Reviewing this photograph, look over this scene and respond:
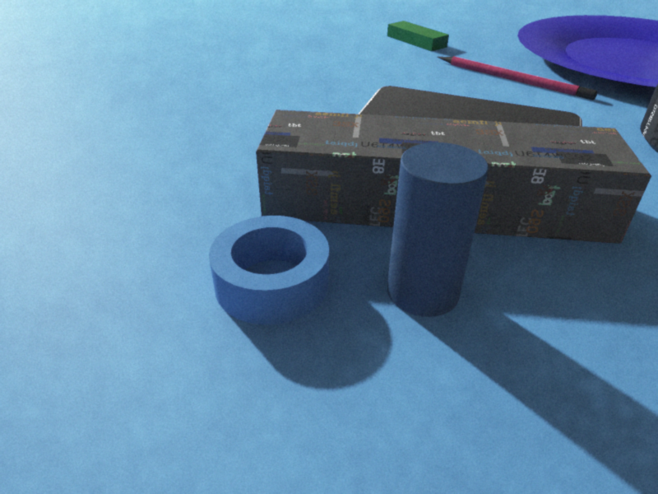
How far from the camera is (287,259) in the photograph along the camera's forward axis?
0.781 ft

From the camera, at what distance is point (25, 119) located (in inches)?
14.10

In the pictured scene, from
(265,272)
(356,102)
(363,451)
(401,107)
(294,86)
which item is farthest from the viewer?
(294,86)

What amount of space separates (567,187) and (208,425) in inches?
7.27

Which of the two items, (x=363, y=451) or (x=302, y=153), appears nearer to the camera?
(x=363, y=451)

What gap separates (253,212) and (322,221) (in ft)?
0.12

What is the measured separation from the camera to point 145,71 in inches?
17.19

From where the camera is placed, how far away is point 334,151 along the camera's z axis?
0.24 m

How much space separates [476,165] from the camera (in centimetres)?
18.2

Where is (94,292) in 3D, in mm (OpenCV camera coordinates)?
(-101, 20, 221)

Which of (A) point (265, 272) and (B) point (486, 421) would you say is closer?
(B) point (486, 421)

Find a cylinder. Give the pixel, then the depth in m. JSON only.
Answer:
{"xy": [434, 226], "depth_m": 0.184}

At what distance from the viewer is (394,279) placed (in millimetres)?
211

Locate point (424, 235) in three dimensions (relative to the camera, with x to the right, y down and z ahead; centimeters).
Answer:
(3.5, -0.4, 18.8)

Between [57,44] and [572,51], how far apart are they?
485 millimetres

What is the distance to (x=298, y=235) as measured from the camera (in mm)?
225

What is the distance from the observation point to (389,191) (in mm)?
248

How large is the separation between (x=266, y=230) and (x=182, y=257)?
0.145 ft
